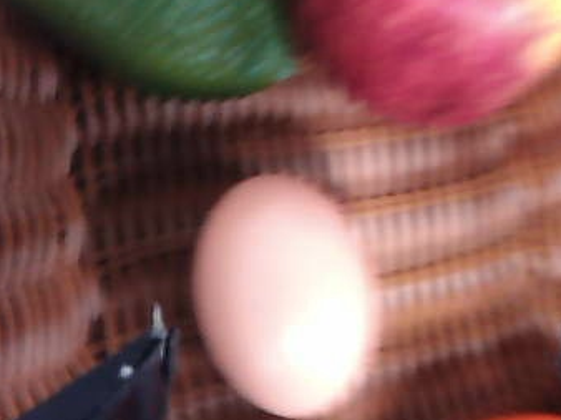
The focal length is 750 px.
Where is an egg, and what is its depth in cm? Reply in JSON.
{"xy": [284, 286], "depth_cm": 17.5}
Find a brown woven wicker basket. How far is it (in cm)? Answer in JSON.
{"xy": [30, 198], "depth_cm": 18.4}
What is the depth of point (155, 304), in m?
0.204
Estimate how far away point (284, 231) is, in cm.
17.8
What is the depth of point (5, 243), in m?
0.173
